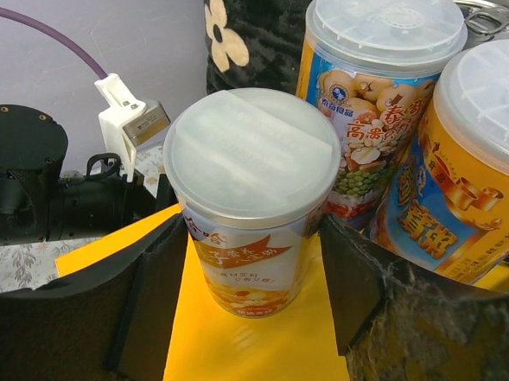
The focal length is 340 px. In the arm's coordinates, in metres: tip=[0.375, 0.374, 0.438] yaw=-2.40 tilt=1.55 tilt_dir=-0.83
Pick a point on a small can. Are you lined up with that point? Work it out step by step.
Small can: pixel (454, 212)
Going straight down, the gripper lands at: (254, 219)
Error right in the picture ≈ 0.074 m
Error up in the picture ≈ -0.011 m (as if seen from straight overhead; perspective puts the point's pixel above the landing spot)
Picture right, in the arm's axes = (cos(yaw), sin(yaw)) = (cos(-2.40), sin(-2.40)) = (-0.737, -0.675)
Picture up, in the arm's axes = (-sin(yaw), cos(yaw)) = (0.675, -0.737)
Move = error right × picture right + error up × picture up = 0.074 × (-0.737, -0.675) + (-0.011) × (0.675, -0.737) = (-0.062, -0.042) m
Target = tip + move = (0.375, 0.374) + (-0.062, -0.042) = (0.313, 0.332) m
Length of the move = √((-0.062)² + (-0.042)²) = 0.075 m
Lined up (within 0.02 m)? 0.075 ≥ 0.02, so no
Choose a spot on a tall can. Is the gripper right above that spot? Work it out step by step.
Tall can: pixel (383, 35)
Going straight down, the gripper lands at: (254, 219)
Error right in the picture ≈ 0.049 m
Error up in the picture ≈ 0.045 m
Picture right, in the arm's axes = (cos(yaw), sin(yaw)) = (cos(-2.40), sin(-2.40)) = (-0.737, -0.675)
Picture up, in the arm's axes = (-sin(yaw), cos(yaw)) = (0.675, -0.737)
Move = error right × picture right + error up × picture up = 0.049 × (-0.737, -0.675) + 0.045 × (0.675, -0.737) = (-0.006, -0.066) m
Target = tip + move = (0.375, 0.374) + (-0.006, -0.066) = (0.369, 0.308) m
Length of the move = √((-0.006)² + (-0.066)²) = 0.066 m
Lined up (within 0.02 m)? 0.066 ≥ 0.02, so no
